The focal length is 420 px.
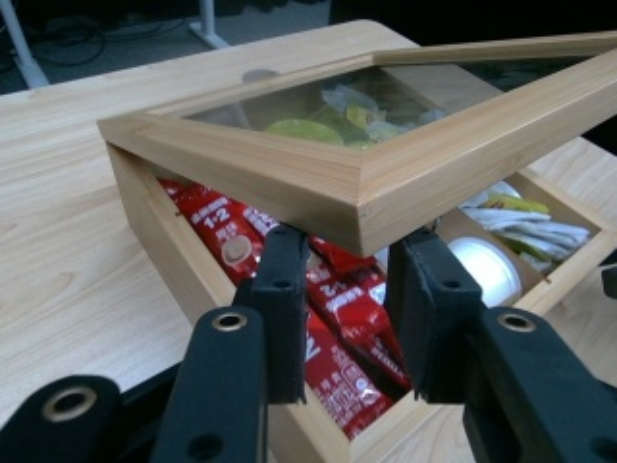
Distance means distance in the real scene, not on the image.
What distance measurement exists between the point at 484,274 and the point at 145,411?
204mm

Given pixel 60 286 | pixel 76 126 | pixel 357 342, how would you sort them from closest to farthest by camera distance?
pixel 357 342, pixel 60 286, pixel 76 126

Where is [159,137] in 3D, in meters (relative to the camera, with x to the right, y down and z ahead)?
(-0.066, -0.041, 0.184)

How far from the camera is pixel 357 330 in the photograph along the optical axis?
18.3cm

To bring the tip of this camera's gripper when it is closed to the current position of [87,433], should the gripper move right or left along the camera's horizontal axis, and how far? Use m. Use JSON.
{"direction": "left", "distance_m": 0.036}

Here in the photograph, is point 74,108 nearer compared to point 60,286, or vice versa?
point 60,286

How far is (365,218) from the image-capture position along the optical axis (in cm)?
8.1

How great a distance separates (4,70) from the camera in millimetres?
1592

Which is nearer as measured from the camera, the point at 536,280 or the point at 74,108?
the point at 536,280

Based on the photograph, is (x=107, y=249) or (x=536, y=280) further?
(x=107, y=249)

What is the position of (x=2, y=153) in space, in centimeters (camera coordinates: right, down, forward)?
(-25.0, -6.4, 33.9)

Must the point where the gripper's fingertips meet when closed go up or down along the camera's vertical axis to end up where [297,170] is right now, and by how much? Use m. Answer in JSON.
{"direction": "up", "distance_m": 0.022}

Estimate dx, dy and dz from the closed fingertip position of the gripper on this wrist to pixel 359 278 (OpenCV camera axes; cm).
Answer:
(1.6, 1.6, 9.2)

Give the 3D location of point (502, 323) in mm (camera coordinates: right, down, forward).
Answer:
(32, 15, 69)

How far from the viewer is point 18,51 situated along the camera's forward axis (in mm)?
1505

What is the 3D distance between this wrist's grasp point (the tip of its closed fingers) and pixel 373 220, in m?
0.033

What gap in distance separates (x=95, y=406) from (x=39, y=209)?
303mm

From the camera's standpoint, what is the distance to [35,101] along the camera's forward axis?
391mm

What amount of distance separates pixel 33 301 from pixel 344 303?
19.7 centimetres

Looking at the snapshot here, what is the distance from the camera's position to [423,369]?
0.079m

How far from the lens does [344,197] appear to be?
82 mm

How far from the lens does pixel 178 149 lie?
165mm

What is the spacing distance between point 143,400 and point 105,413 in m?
0.010

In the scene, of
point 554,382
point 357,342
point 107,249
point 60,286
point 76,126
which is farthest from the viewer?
point 76,126

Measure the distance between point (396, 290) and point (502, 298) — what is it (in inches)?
6.18

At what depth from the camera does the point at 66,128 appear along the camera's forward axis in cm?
37.1

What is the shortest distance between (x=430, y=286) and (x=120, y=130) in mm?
197
